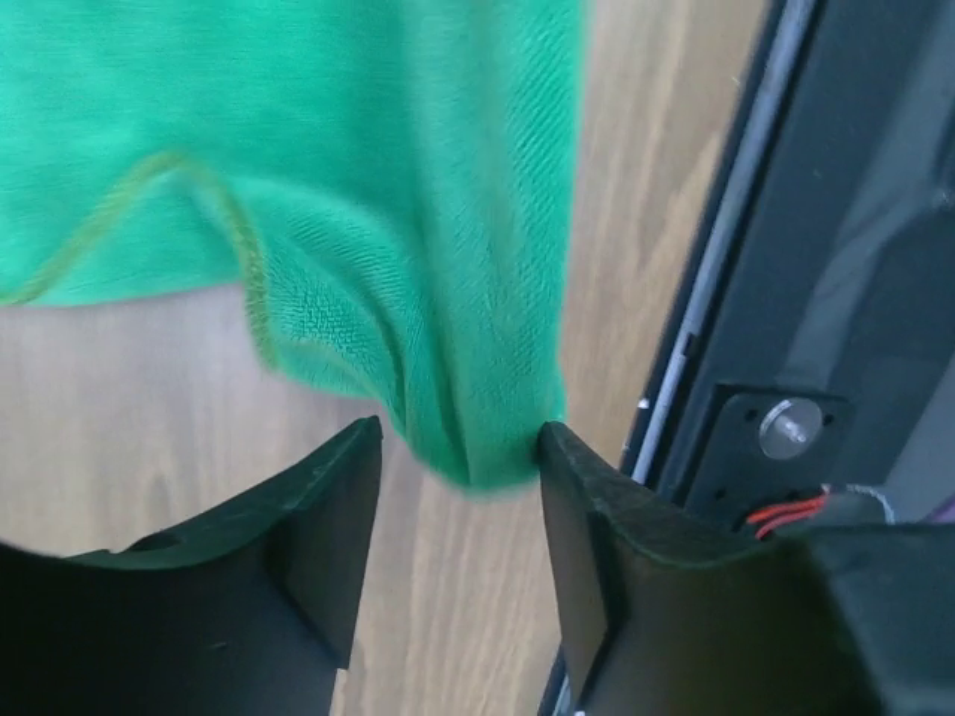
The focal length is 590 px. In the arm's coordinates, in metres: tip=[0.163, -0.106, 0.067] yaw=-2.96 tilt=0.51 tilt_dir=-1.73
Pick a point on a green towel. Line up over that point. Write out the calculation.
Green towel: pixel (300, 179)
Going straight down, the gripper lands at: (450, 403)
Offset right in the image ≈ -0.037 m
Offset up in the image ≈ 0.058 m
Image right, in the arm's axes = (cos(yaw), sin(yaw)) = (cos(-2.96), sin(-2.96)) = (-0.984, -0.181)
Image up, in the arm's axes = (-sin(yaw), cos(yaw)) = (0.181, -0.984)
Move = offset right · image right + offset up · image up = -0.037 · (-0.984, -0.181) + 0.058 · (0.181, -0.984) = (0.047, -0.050) m
New position = tip + move = (0.163, -0.106) + (0.047, -0.050) = (0.210, -0.156) m
Length of the move = √(0.047² + (-0.050)²) = 0.069 m
Already lined up (within 0.02 m)? 0.069 ≥ 0.02, so no
